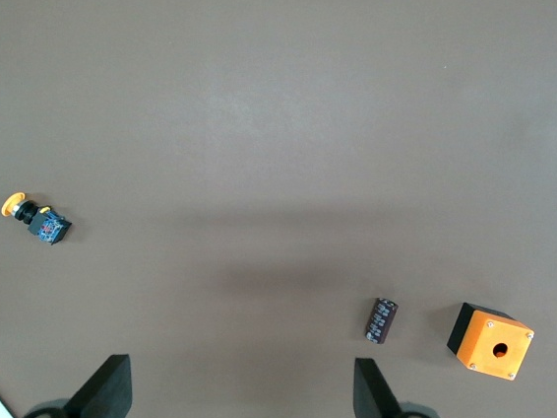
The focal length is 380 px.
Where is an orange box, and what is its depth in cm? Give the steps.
Pixel: (490, 343)
Edge pixels: (476, 371), (500, 314)
Apparent size = √((500 - 476)² + (371 - 314)²) = 62 px
Physical size ≈ 8.7 cm
Depth = focal length · physical size / apparent size = 380 · 8.7 / 62 = 53.3 cm
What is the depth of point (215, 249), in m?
0.556
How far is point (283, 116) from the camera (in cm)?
52.3
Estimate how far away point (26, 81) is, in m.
0.512
